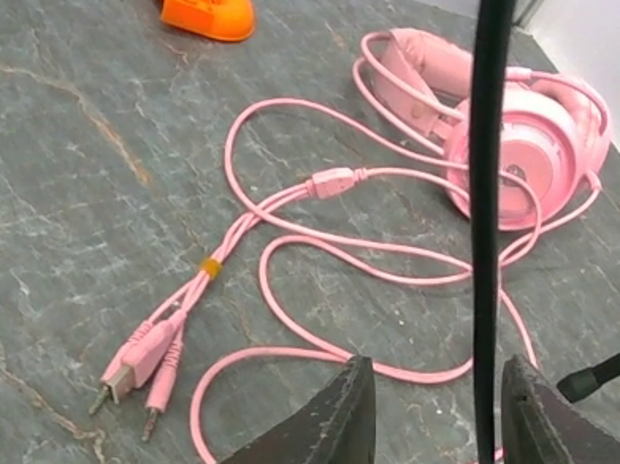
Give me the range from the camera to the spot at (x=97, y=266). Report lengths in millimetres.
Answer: 353
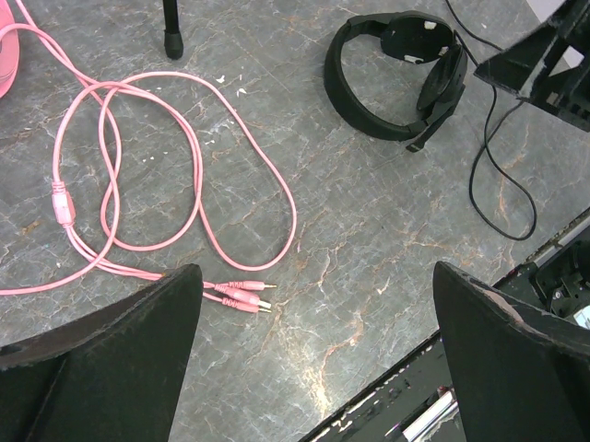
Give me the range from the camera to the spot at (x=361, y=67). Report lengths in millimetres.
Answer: 503
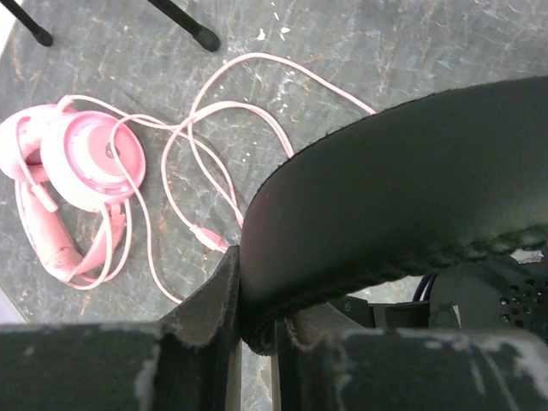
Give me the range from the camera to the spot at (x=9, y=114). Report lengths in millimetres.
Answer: 515
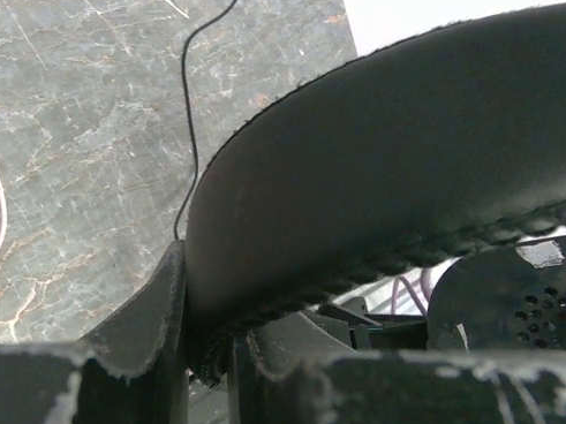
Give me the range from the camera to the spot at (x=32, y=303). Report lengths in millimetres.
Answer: 382
